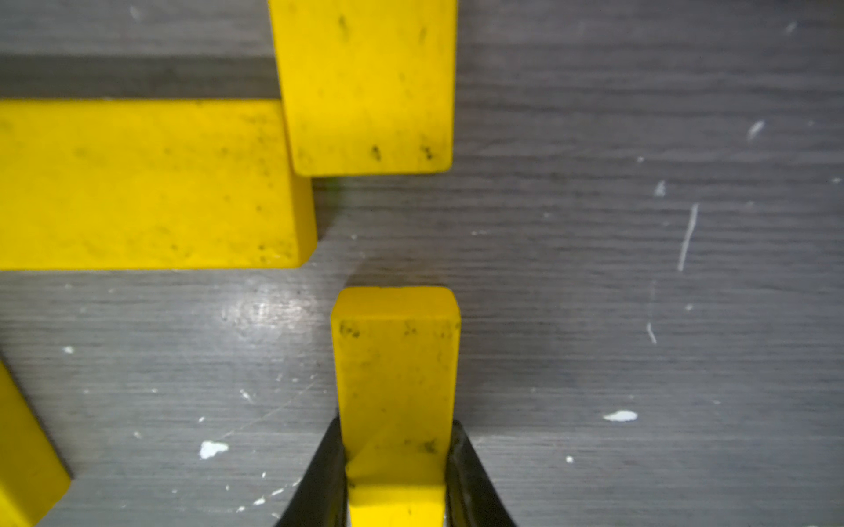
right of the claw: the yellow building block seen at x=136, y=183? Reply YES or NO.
NO.

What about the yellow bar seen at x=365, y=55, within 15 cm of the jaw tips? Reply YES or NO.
YES.

